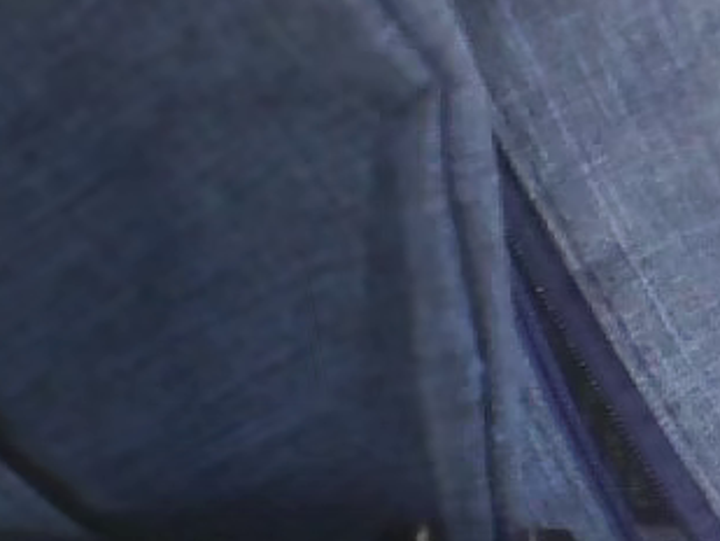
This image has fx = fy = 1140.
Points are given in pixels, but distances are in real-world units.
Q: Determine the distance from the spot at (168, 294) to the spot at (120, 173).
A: Approx. 1.3 cm.
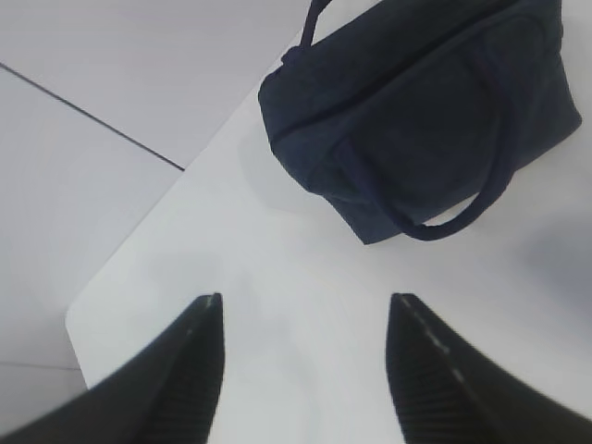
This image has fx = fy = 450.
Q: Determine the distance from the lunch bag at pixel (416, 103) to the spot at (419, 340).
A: Approx. 26.3 cm.
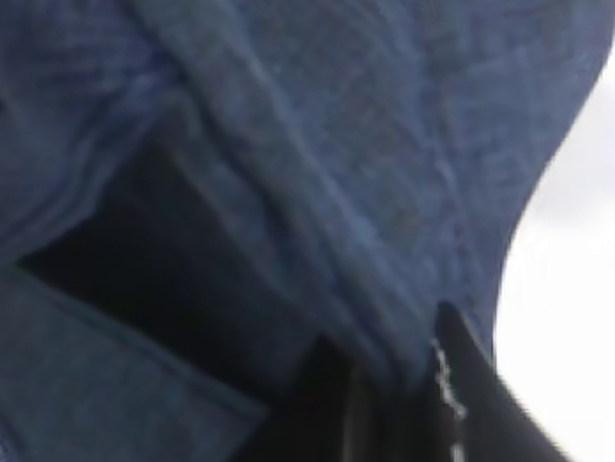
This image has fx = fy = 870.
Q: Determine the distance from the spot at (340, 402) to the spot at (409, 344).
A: Approx. 1.4 cm.
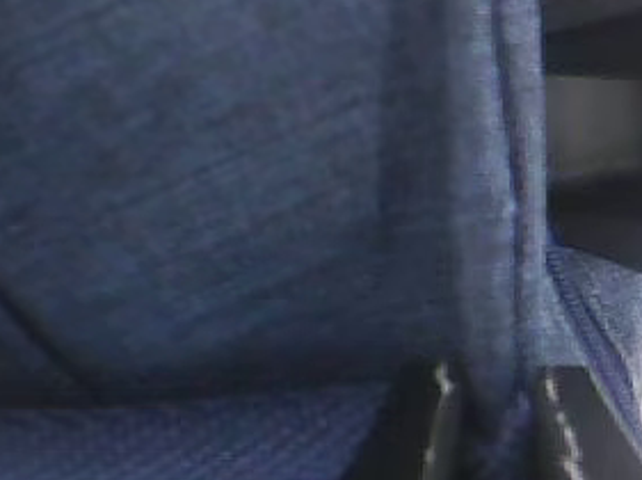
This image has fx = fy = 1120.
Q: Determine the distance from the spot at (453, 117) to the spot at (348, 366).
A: Approx. 3.2 cm.
